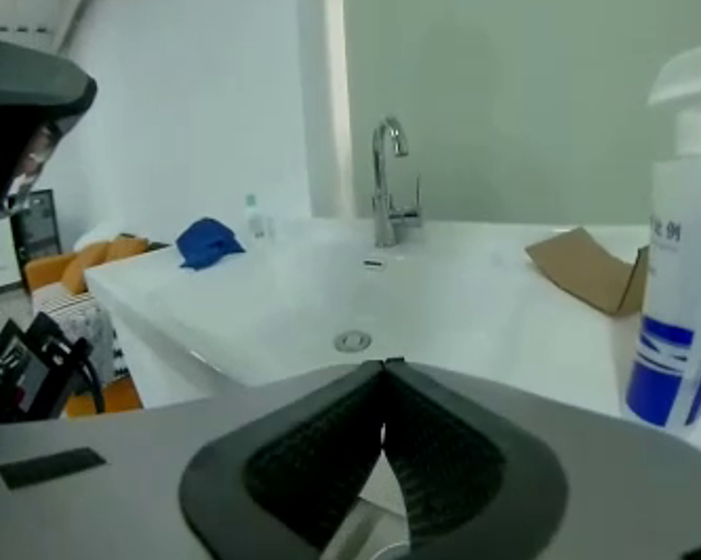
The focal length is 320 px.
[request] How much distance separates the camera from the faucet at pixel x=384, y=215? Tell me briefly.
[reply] Maybe 622 millimeters.
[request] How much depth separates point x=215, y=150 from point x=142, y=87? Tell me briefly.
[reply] 267 millimeters behind.
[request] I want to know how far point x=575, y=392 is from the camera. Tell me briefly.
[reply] Its depth is about 221 millimeters.
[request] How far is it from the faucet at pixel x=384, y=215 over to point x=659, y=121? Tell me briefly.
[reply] Straight line: 658 millimeters.
